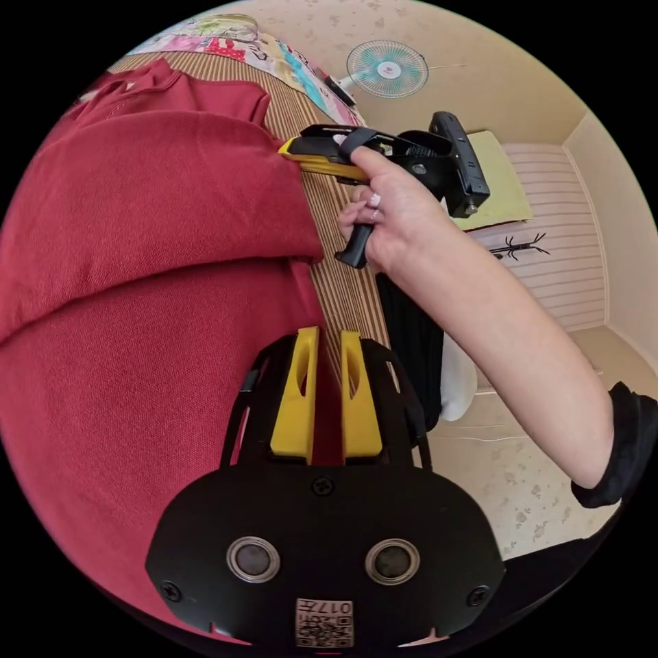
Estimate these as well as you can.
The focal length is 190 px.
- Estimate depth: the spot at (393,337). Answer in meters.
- Roughly 0.349 m.
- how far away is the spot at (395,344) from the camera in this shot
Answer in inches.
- 13.7 in, roughly.
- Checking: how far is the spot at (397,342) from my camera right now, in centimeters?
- Its depth is about 34.8 cm.
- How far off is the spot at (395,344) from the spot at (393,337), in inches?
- Around 0.5 in, point to point.
